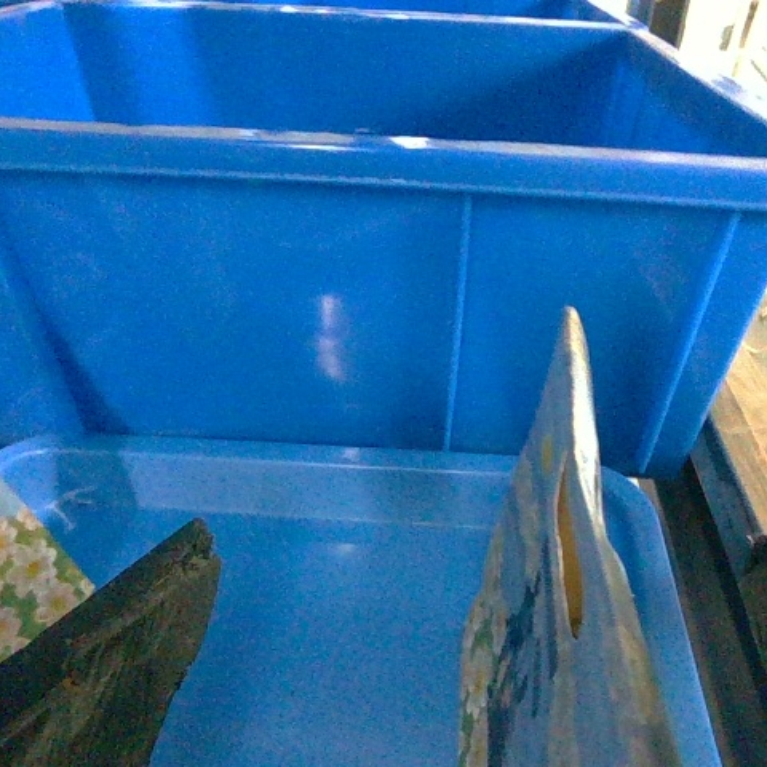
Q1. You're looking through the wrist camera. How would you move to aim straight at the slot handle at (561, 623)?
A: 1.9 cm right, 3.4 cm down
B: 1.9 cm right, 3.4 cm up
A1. A

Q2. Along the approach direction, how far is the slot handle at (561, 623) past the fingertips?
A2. 1.3 cm

